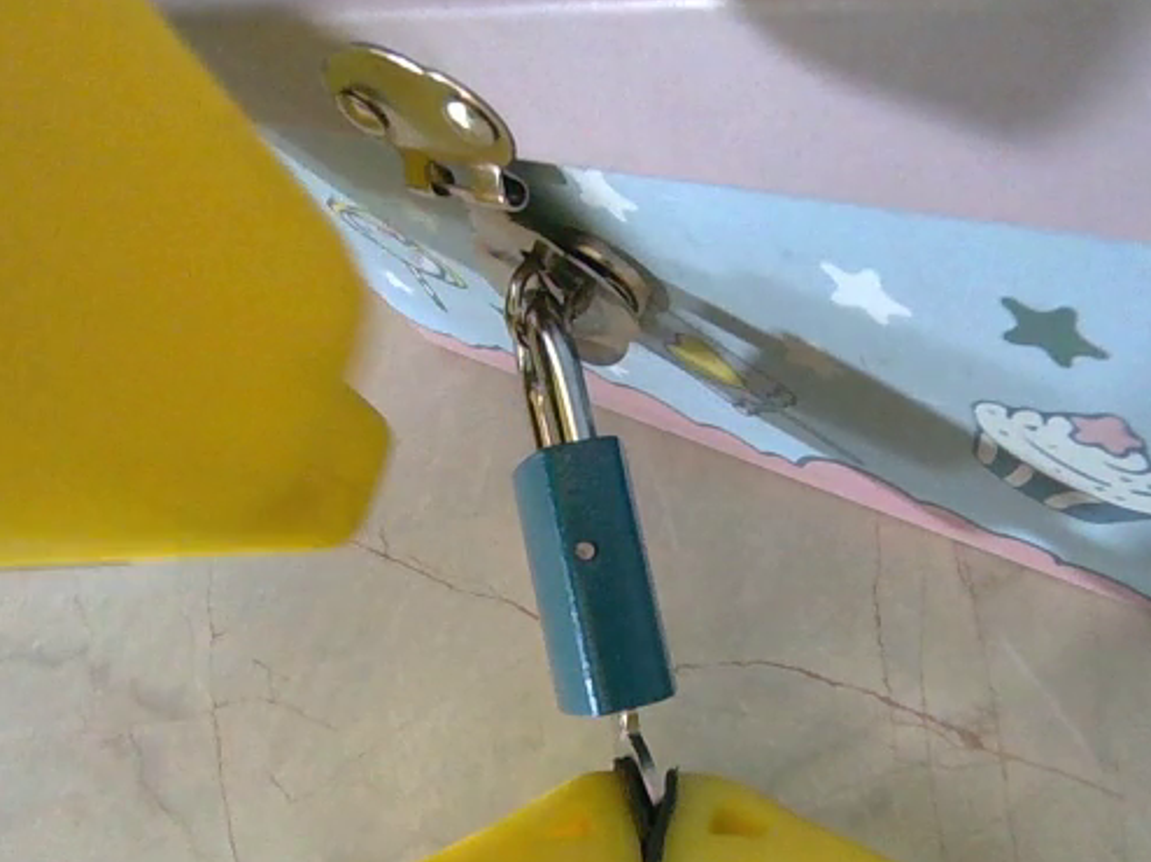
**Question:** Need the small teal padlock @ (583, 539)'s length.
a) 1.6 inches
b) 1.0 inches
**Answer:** a)

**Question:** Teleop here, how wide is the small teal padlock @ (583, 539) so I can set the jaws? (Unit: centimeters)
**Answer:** 1.1 centimeters

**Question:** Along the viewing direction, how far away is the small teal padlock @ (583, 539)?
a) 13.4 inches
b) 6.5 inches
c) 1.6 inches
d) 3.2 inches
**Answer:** d)

